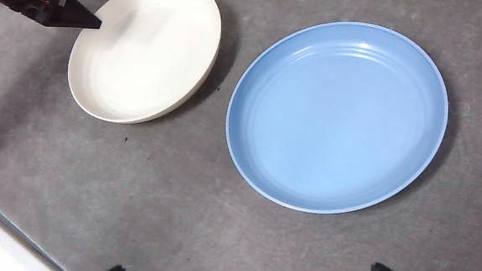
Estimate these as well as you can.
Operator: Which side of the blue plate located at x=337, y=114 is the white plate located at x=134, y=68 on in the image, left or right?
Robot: Left.
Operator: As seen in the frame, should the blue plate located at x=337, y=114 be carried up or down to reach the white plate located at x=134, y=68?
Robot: Up.
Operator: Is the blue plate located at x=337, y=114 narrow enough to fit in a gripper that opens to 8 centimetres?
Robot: No.
